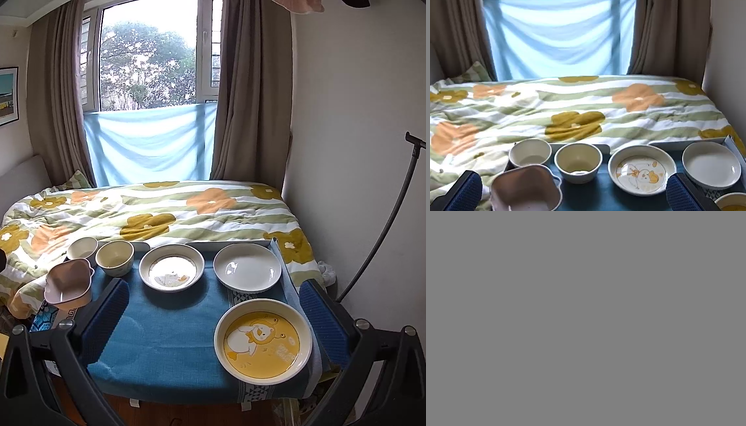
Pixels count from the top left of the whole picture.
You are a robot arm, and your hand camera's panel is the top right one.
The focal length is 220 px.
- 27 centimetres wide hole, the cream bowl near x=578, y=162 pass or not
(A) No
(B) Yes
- B
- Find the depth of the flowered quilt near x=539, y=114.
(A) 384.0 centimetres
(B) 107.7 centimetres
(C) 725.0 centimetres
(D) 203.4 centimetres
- B
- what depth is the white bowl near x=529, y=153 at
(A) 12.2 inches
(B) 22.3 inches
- B
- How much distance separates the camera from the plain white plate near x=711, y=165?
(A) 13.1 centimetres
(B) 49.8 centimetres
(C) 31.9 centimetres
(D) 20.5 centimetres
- B
